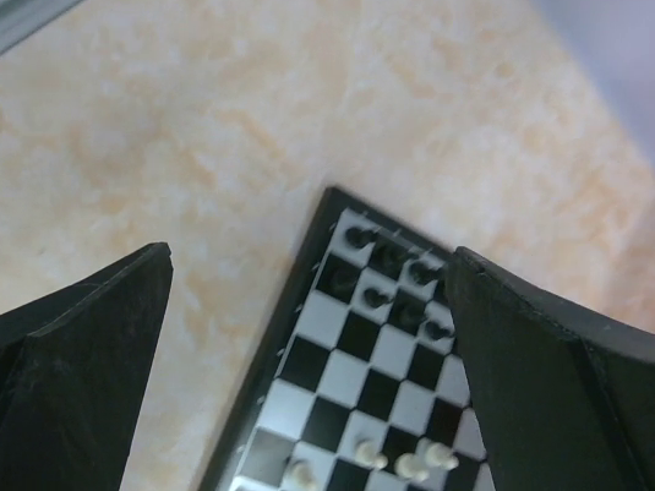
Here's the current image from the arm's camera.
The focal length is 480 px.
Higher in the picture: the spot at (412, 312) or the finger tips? the finger tips
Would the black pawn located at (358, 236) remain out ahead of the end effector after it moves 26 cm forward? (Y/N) N
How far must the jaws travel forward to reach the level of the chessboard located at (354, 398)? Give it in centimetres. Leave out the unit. 2.9
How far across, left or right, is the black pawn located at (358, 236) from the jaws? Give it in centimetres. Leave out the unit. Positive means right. 3.9
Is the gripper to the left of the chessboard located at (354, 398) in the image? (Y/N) Y
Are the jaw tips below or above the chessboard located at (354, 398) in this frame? above
